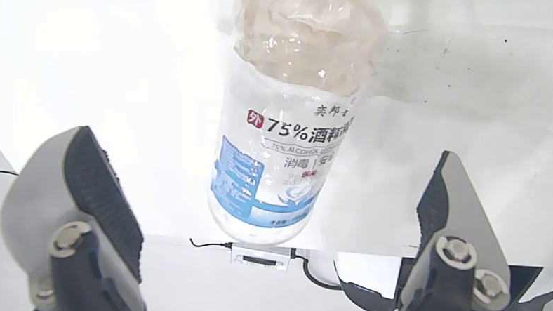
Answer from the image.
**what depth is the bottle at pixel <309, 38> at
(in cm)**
12.6

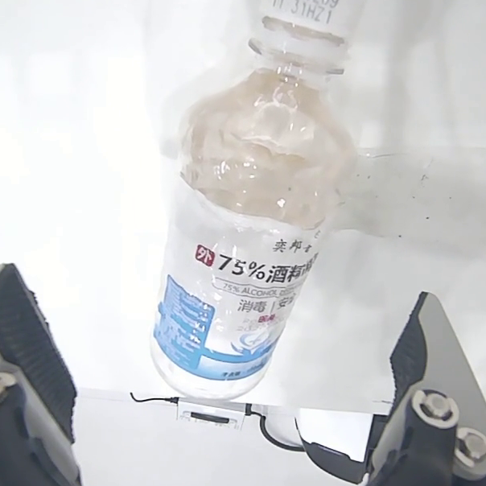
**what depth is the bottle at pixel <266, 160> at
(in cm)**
12.6

